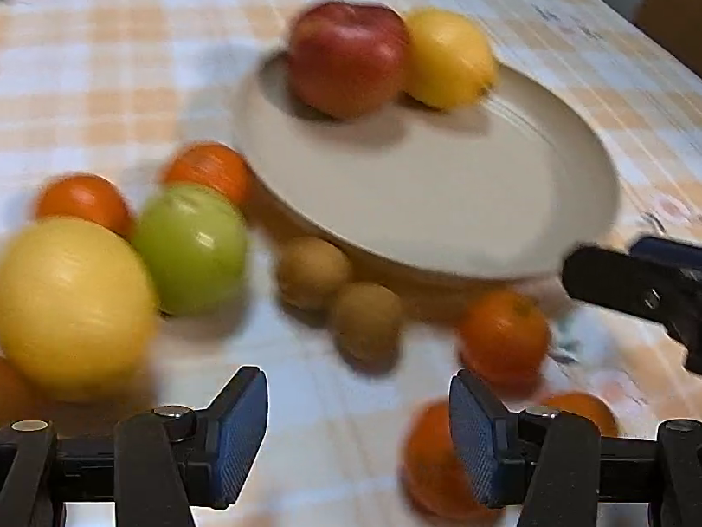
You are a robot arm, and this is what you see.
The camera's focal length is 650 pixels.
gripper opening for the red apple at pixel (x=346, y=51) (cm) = 6
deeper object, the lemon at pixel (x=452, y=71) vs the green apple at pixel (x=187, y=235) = lemon
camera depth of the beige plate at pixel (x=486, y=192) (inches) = 13
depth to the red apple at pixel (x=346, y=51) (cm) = 30
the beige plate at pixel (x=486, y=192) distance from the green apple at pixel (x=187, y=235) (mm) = 164
